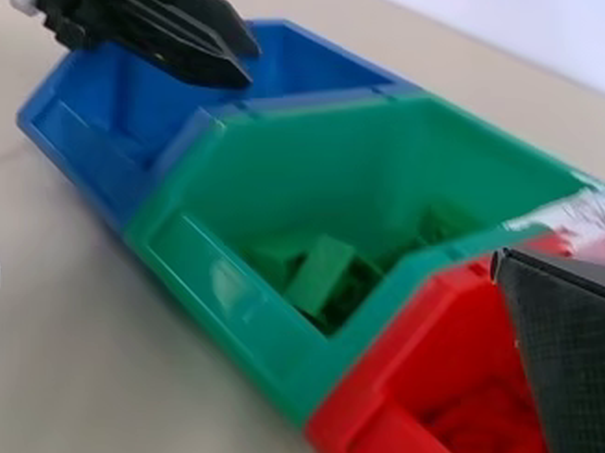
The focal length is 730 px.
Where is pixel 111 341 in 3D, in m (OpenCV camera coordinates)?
(-0.076, 0.045, 0.285)

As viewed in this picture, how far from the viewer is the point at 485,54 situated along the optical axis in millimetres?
765

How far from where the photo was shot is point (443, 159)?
0.38 metres

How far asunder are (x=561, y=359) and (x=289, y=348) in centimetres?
16.6

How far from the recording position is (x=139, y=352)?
284 mm

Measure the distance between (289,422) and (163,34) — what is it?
0.561ft

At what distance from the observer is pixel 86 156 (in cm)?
32.7

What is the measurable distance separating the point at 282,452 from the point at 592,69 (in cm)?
60.7

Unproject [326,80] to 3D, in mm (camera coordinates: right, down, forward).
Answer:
(13, -83, 419)

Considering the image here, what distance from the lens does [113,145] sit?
0.33 meters

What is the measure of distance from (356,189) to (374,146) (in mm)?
23

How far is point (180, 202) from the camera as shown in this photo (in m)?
0.30

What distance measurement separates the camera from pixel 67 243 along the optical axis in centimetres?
33.4

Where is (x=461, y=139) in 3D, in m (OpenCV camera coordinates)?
(0.076, -0.043, 0.367)

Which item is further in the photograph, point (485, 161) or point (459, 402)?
point (485, 161)

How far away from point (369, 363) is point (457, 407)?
44mm

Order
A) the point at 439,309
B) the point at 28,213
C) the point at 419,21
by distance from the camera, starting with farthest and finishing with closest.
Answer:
the point at 419,21, the point at 28,213, the point at 439,309

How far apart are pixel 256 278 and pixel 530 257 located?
6.93 inches

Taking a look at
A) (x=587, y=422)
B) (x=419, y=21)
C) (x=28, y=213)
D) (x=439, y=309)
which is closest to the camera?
(x=587, y=422)

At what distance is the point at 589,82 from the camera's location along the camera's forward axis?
745mm

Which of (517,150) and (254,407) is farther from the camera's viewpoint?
(517,150)

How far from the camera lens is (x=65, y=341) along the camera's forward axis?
0.28m

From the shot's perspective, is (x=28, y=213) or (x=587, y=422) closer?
(x=587, y=422)
